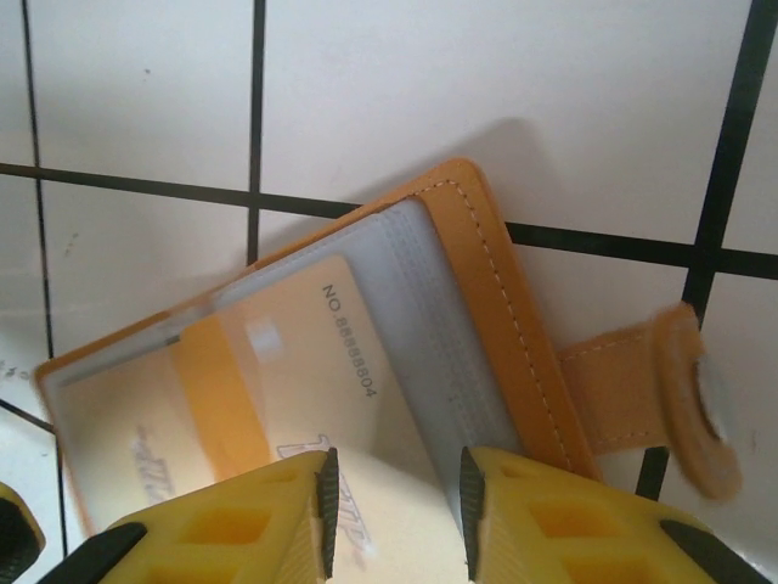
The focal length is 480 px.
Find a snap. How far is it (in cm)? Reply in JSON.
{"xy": [681, 389], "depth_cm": 8.5}
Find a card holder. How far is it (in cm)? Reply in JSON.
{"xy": [486, 303], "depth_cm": 9.0}
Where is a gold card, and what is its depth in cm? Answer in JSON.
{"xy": [317, 353], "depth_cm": 10.3}
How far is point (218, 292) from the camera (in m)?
0.117
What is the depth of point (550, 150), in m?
0.089
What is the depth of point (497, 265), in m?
0.088
